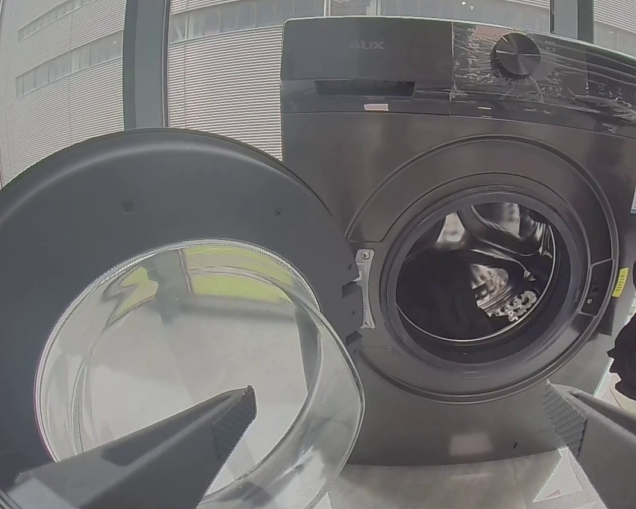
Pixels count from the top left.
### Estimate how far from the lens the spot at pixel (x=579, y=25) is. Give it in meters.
0.543

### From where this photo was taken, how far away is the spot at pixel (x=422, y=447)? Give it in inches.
21.7

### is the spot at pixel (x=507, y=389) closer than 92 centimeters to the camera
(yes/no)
Yes

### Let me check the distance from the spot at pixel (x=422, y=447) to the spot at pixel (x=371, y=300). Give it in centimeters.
37.0

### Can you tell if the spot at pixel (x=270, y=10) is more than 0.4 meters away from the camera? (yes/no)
Yes

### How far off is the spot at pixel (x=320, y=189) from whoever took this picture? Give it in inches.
15.7

